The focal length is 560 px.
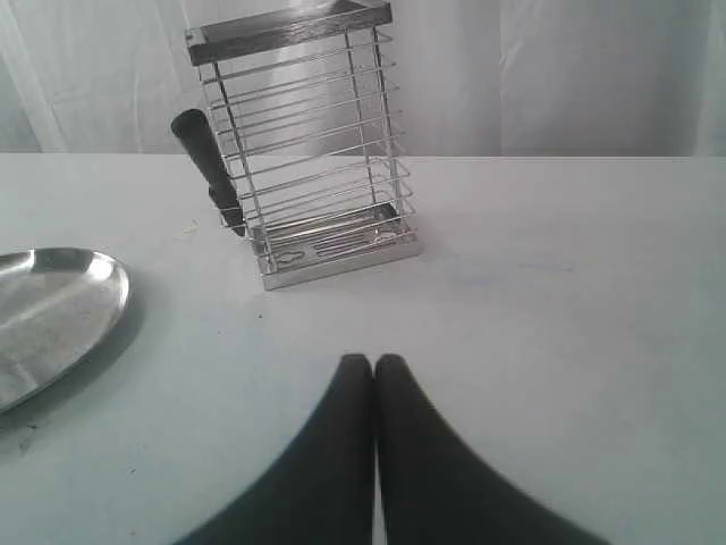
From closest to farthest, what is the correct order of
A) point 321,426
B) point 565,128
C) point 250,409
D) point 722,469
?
1. point 321,426
2. point 722,469
3. point 250,409
4. point 565,128

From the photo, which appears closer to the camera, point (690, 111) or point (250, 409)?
point (250, 409)

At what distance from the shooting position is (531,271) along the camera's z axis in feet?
1.646

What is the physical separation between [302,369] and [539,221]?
299 millimetres

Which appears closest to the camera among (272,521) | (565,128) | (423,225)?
(272,521)

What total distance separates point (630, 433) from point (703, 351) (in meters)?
0.103

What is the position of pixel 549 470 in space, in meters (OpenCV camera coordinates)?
(0.108, 0.126, 0.325)

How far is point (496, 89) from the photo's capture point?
0.730 metres

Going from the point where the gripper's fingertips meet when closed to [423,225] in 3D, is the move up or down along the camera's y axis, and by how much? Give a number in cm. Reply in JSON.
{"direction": "up", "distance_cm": 5.9}

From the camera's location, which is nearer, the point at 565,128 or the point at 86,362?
the point at 86,362

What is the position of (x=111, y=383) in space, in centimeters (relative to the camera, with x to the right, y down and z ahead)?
(-18.7, 9.9, 42.2)

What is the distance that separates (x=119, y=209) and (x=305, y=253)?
27.8cm

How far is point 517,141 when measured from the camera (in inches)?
29.86

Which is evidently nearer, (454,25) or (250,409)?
(250,409)

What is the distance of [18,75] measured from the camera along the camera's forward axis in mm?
996

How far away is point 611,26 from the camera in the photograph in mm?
644

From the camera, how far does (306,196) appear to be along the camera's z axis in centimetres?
67.4

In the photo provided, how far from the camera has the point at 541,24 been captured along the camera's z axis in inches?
26.36

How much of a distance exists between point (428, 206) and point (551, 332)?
235mm

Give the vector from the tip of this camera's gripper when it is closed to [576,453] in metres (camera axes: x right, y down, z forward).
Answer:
(0.128, 0.088, 0.215)

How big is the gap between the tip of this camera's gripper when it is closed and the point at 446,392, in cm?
28.2

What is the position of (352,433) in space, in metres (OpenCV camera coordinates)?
(-0.001, 0.029, 0.090)

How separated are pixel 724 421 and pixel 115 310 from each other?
0.451 metres

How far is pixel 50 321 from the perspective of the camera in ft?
1.615

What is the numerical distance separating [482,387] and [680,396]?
125 millimetres

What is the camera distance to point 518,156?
0.768 m

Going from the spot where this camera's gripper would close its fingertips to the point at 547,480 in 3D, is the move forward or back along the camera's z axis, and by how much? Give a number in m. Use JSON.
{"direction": "forward", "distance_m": 0.199}
